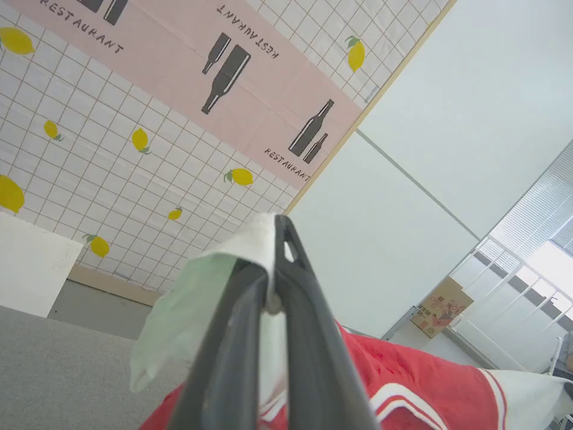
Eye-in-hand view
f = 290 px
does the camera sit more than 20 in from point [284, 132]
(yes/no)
Yes
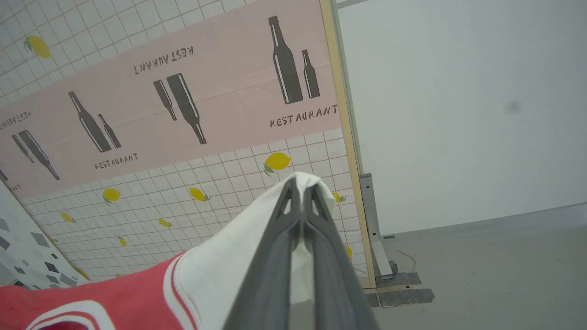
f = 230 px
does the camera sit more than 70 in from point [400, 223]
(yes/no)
No
